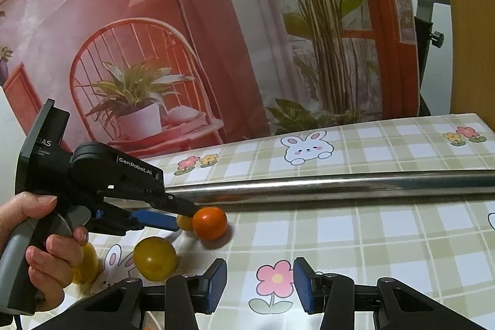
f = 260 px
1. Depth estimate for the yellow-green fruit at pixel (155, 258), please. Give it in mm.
approx. 246 mm
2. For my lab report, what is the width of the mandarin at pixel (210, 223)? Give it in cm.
approx. 4.0 cm
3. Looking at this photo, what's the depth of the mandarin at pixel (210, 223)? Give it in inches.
approx. 11.0 in
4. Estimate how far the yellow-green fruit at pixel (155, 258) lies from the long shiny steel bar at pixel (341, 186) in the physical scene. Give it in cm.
approx. 20.8 cm
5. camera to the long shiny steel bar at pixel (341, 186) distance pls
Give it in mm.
approx. 267 mm
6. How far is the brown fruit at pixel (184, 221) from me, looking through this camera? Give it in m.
approx. 0.295 m
